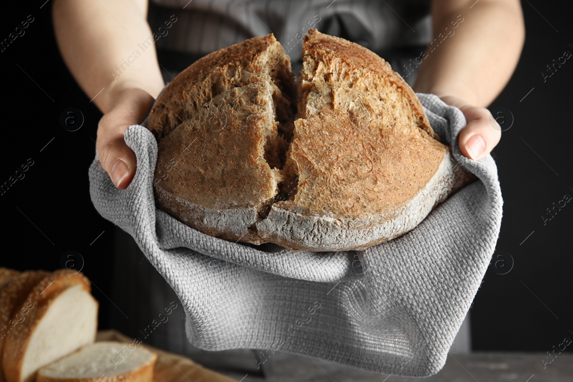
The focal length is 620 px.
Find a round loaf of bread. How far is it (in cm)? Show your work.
Pixel: (299, 146)
Opposite edges: (148, 126), (473, 176)
Apparent size = √((473 − 148)² + (176 − 126)²) = 329 px
True size ≈ 24.0 cm
Depth = focal length × true size / apparent size = 620 × 24.0 / 329 = 45.2 cm
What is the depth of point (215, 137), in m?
0.450
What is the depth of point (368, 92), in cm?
46.7
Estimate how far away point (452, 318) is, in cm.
46.9
